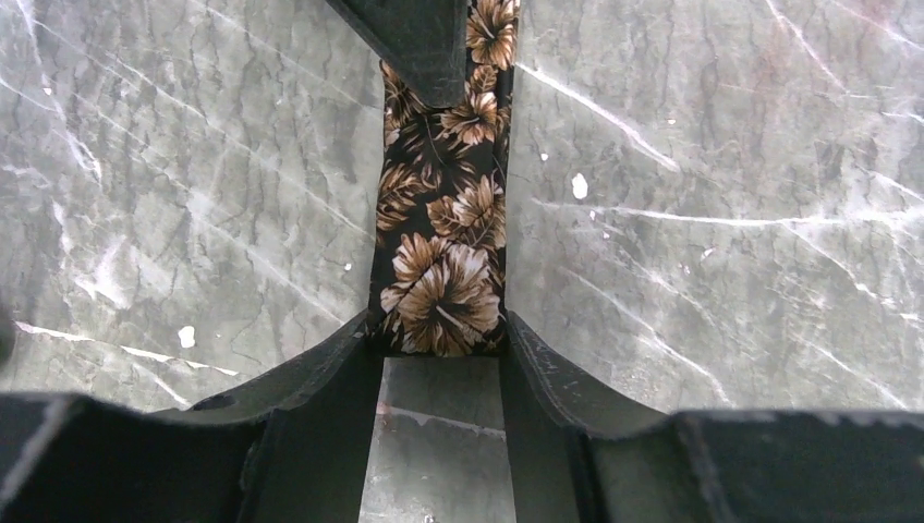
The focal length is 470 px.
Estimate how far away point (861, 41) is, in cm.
15.6
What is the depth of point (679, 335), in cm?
15.1
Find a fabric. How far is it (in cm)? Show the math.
Location: (437, 313)
Edges: (381, 175), (506, 180)
Span in the image = √((506 - 381)² + (180 - 175)²) = 125 px
True span ≈ 3.8 cm
Distance = focal length · true span / span in the image = 470 · 3.8 / 125 = 14.3 cm
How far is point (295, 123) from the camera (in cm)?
16.4
